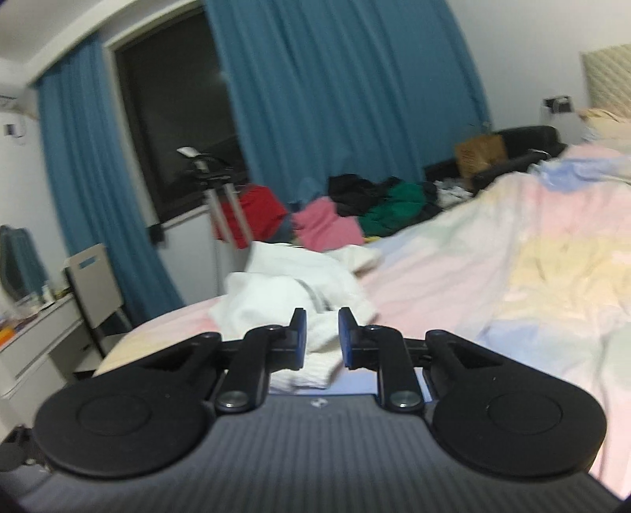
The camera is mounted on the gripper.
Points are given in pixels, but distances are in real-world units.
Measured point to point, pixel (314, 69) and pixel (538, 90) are 1.42 m apart.
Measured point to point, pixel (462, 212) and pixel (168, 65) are 2.14 m apart.
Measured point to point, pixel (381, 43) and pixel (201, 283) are 2.05 m apart.
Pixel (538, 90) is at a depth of 1.17 m.
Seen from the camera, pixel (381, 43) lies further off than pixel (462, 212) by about 0.90 m.
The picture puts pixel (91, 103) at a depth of 1.39 m.
